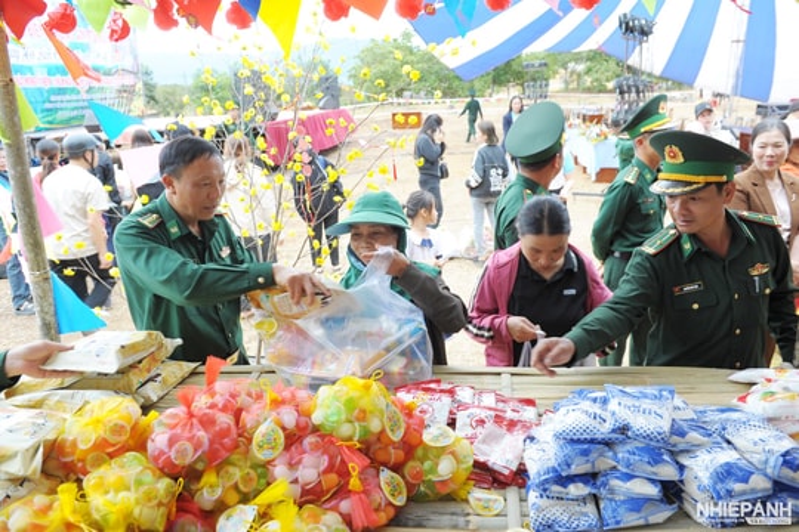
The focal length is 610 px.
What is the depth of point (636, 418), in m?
1.16
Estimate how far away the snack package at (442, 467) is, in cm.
121.2
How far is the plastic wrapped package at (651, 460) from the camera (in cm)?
109.3
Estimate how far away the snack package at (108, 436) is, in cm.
116.8
